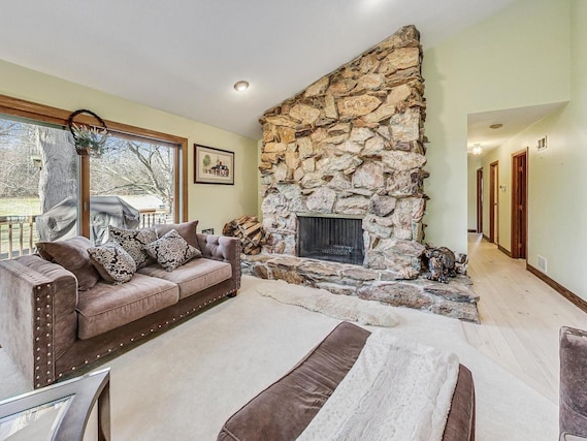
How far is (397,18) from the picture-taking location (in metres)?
3.11

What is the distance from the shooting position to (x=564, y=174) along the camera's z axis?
11.0 feet

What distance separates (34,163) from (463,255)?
4.86 meters

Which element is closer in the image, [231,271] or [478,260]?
[231,271]

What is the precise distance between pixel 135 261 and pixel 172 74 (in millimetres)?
2035

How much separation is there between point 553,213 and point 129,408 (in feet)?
16.2

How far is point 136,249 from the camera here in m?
2.62

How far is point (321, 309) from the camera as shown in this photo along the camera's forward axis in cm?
281

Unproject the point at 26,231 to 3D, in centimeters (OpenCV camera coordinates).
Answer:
(-252, 11, 248)

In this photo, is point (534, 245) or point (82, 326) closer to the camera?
point (82, 326)

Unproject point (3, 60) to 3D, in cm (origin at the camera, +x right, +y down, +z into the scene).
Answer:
(-235, -130, 213)

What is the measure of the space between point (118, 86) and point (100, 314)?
237cm

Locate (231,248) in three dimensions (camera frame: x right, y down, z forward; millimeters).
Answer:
(-699, 314, 3016)

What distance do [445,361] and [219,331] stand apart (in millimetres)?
1756

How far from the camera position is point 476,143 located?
18.3ft

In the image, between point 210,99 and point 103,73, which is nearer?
point 103,73

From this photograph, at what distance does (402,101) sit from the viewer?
3.31 meters

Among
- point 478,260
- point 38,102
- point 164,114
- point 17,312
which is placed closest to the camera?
point 17,312

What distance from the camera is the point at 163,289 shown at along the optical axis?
216 centimetres

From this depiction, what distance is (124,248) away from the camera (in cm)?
254

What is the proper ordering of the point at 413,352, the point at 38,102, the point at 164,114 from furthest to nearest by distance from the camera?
the point at 164,114 > the point at 38,102 > the point at 413,352

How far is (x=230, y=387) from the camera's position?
1.67 m

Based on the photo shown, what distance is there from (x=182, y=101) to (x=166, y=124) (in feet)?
1.21
